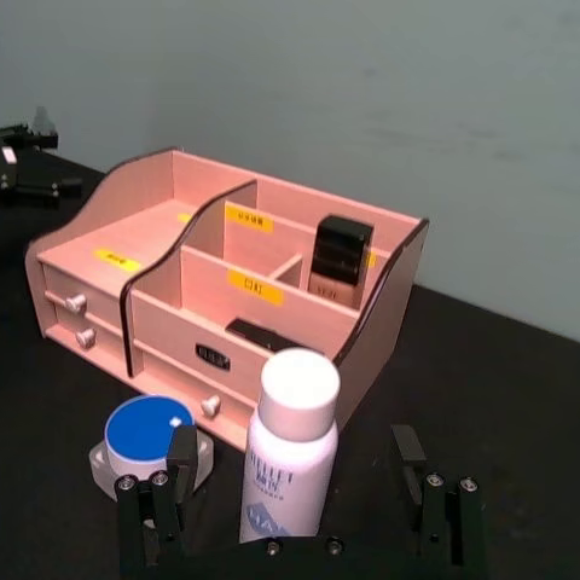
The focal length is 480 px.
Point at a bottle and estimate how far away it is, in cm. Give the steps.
Position in the image: (291, 431)
Edges: (246, 442), (335, 451)
Size in pixels = sqrt((335 - 246)^2 + (451 - 442)^2) = 89 px
Physical size: about 3.8 cm
Depth = focal length * physical size / size in pixels = 480 * 3.8 / 89 = 20.5 cm
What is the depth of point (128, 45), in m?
0.68
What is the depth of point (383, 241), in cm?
40.7
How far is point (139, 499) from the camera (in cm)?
13.5
